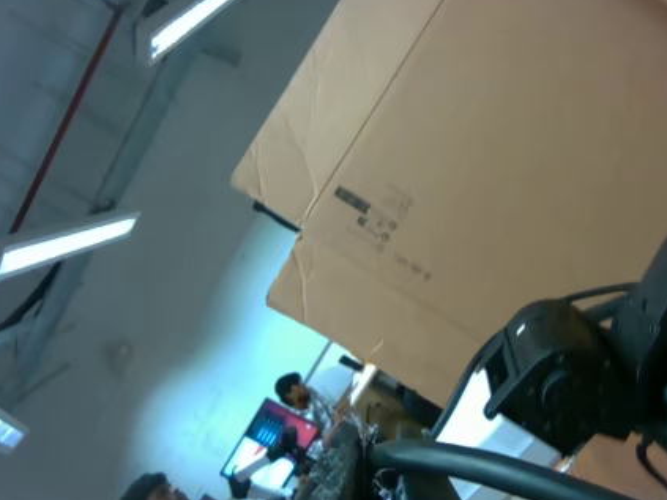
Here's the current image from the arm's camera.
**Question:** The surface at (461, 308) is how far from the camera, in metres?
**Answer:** It's 0.897 m away.

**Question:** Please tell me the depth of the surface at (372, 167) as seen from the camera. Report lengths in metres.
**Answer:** About 0.882 m.

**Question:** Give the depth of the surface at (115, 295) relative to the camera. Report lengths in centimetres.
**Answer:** 458.7 cm.

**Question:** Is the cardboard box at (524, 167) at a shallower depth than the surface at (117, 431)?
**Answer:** yep

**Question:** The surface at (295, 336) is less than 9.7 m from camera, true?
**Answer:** yep

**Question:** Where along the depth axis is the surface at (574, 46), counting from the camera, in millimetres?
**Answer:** It's about 815 mm away.

